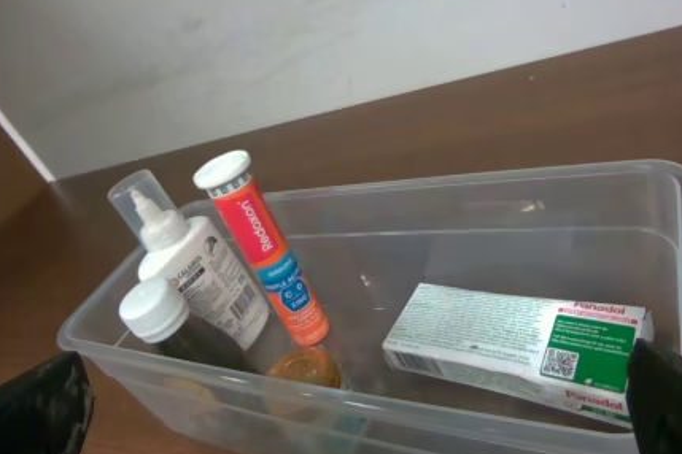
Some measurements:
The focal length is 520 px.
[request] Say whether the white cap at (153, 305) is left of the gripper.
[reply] Yep
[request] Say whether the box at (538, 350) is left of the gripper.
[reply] Nope
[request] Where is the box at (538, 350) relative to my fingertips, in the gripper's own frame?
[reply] 9.3 cm right, then 9.6 cm down, then 11.5 cm forward
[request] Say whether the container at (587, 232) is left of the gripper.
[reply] Nope
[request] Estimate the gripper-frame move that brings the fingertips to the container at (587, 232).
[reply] 12.2 cm right, then 5.2 cm down, then 14.9 cm forward
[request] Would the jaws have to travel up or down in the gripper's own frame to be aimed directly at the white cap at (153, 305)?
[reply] Down
